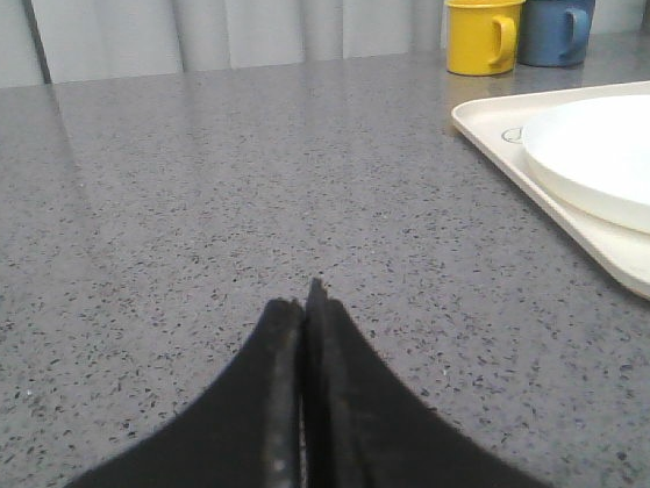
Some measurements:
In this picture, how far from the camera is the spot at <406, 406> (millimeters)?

about 80 mm

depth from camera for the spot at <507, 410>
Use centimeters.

about 19.6 cm

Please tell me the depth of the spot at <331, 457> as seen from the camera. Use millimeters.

about 78 mm

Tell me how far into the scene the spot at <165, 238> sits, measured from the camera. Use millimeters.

about 312 mm

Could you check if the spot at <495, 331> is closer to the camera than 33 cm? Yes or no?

yes

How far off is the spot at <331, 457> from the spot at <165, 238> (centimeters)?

about 25.2 cm

